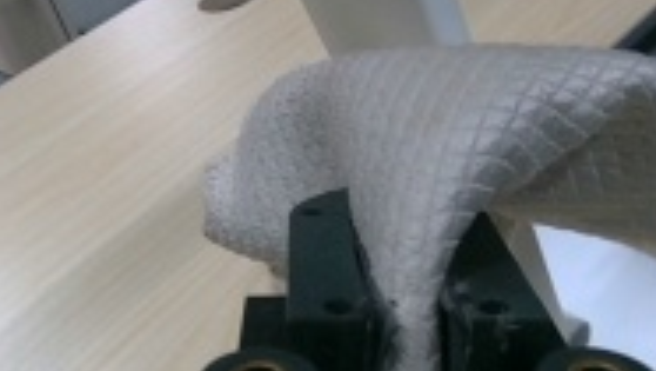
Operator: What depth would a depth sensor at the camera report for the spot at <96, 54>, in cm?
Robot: 57.7
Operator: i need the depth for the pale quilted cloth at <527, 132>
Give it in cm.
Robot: 9.2
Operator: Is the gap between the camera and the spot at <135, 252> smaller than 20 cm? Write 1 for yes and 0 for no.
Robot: 0
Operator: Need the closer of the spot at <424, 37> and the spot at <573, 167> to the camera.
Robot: spot at <573, 167>
